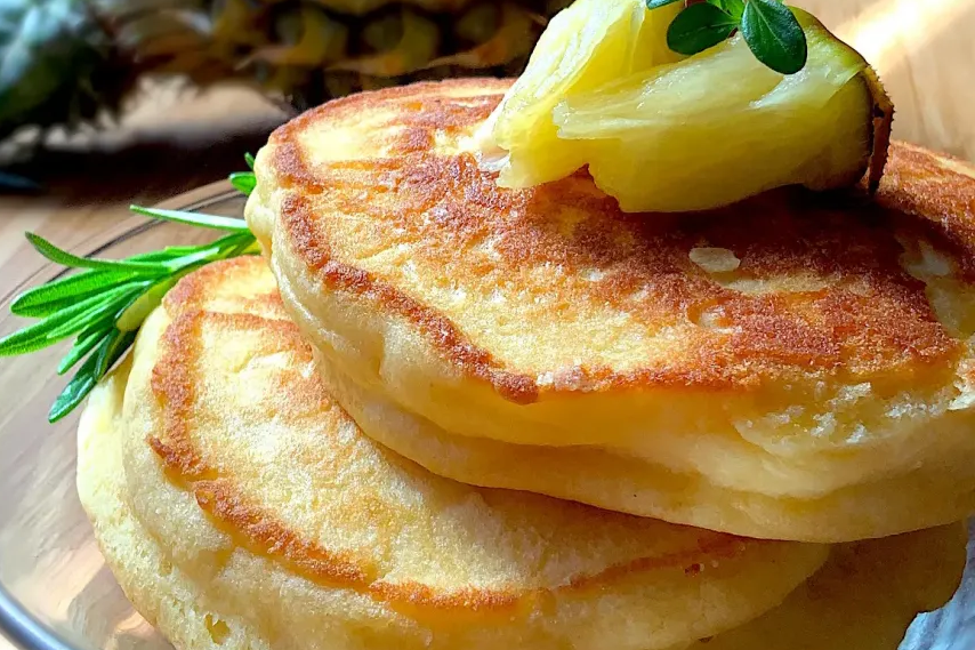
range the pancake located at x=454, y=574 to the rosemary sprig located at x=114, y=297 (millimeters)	83
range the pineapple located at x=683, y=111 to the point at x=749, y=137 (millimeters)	9
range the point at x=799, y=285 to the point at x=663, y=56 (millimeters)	33
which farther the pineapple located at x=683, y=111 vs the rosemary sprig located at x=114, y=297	rosemary sprig
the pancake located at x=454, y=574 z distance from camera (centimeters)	22
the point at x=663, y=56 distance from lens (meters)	0.24
